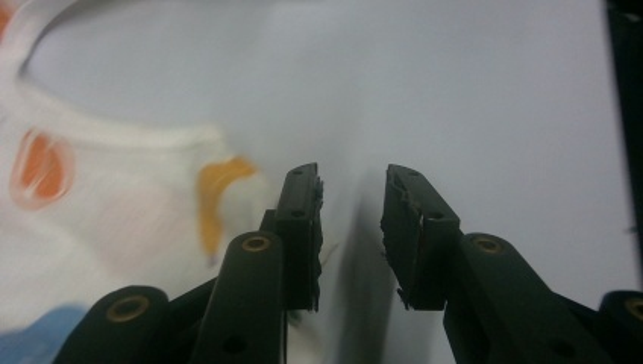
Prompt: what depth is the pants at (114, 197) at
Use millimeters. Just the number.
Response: 126

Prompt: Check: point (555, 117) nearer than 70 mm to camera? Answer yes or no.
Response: No.

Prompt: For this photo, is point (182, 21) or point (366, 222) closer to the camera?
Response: point (366, 222)

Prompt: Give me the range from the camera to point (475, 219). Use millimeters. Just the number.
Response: 115

